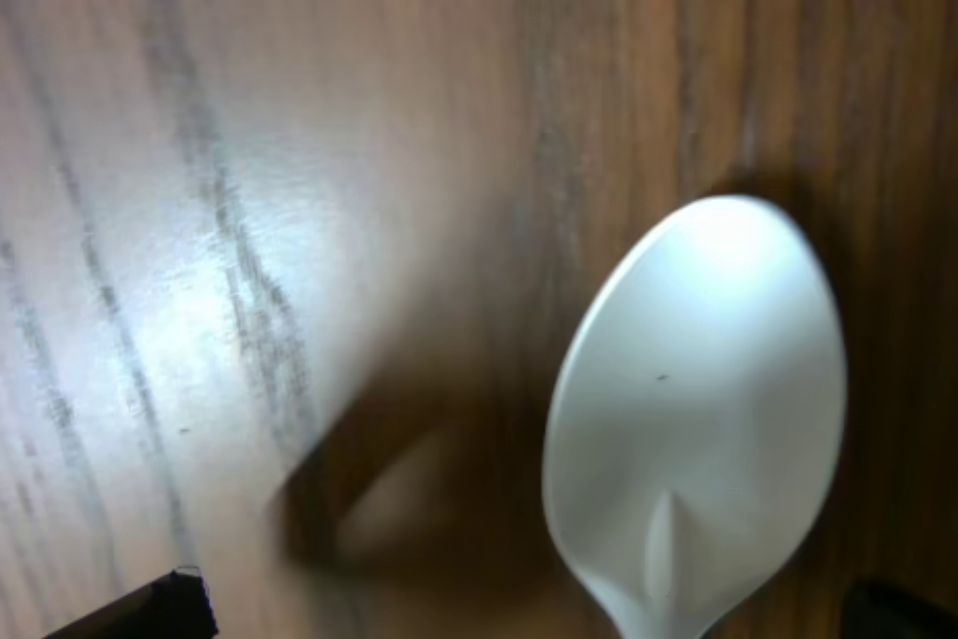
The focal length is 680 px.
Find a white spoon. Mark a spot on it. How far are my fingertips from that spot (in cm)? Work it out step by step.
Where the fingertips would meet: pixel (511, 613), depth ≈ 9.5 cm
White spoon: pixel (693, 434), depth ≈ 9.0 cm
Forward = object depth − fingertip depth = 9.0 − 9.5 = -0.5 cm
Right of the fingertips ≈ 2.4 cm
Down from the fingertips ≈ -2.6 cm
Total distance = √(forward² + right² + down²) = √((-0.5)² + 2.4² + (-2.6)²) = 3.6 cm
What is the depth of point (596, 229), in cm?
8.9
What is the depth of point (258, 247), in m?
0.093
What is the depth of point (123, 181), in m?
0.091
